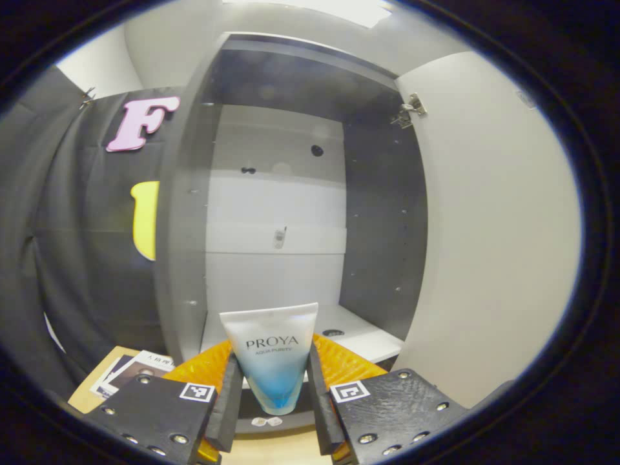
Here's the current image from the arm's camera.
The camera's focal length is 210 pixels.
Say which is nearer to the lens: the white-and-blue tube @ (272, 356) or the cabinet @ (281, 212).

The white-and-blue tube is closer to the camera.

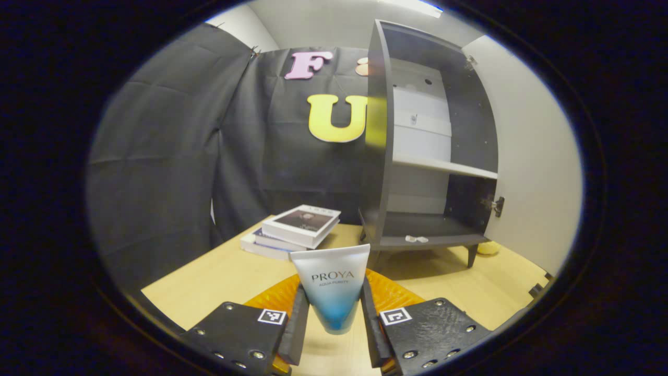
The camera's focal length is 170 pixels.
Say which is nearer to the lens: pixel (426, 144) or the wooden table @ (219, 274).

The wooden table @ (219, 274) is closer to the camera.

